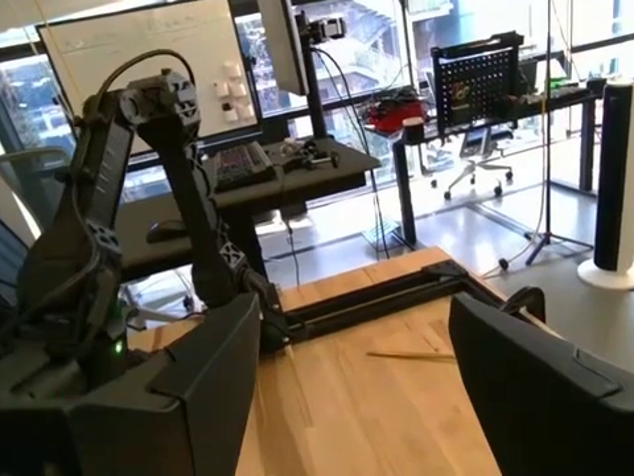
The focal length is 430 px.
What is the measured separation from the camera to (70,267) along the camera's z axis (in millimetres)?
362

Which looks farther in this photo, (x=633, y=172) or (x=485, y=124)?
(x=485, y=124)

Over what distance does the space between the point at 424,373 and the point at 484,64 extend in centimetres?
202.4

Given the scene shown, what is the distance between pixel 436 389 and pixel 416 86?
3.444 m

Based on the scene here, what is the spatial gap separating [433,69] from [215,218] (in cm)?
185.6

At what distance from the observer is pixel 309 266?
111.45 inches

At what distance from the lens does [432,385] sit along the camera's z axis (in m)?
0.539

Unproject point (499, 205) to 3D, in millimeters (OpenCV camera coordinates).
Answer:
(1378, -245, 3191)

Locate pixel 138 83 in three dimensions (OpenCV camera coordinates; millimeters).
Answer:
(-203, -175, 486)

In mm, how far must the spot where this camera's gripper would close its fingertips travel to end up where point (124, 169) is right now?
406

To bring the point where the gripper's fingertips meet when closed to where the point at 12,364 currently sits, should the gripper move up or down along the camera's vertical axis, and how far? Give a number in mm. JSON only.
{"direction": "down", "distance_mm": 77}

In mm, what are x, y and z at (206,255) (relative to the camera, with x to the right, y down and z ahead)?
(-153, 25, 597)

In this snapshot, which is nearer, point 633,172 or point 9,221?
point 633,172

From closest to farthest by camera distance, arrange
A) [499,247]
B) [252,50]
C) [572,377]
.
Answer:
[572,377] < [499,247] < [252,50]

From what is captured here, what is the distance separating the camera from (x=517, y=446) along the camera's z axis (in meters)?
0.077

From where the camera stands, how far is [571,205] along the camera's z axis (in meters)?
2.930

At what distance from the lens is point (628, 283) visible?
6.477 ft

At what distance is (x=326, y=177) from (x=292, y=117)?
8.063 ft

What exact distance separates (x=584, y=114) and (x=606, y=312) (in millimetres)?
1675

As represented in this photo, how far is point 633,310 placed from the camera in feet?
6.008

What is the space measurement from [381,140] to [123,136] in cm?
261.7

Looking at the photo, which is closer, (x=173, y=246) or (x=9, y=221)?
(x=173, y=246)

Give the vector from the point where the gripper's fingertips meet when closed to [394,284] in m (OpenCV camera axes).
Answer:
(0.123, 0.064, 0.643)

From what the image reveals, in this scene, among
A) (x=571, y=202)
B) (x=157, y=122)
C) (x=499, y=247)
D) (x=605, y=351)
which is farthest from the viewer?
(x=571, y=202)

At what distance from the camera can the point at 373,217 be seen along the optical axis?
11.117 feet

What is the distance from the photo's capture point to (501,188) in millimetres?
3380

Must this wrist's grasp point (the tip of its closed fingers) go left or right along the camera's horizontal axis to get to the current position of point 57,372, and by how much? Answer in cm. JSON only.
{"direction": "left", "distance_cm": 22.1}
